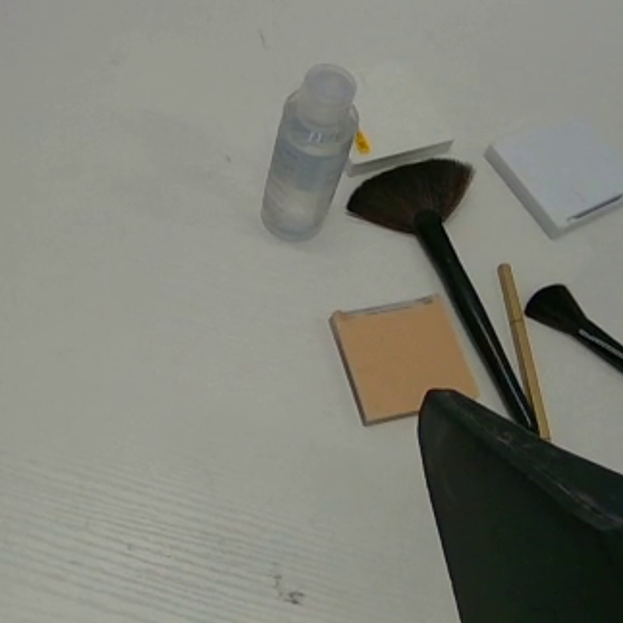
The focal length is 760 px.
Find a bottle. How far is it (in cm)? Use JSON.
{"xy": [317, 130], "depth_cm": 38.0}
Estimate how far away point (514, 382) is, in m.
0.420
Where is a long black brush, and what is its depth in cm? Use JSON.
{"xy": [411, 197], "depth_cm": 47.2}
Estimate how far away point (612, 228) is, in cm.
48.7
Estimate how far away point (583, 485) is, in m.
0.092
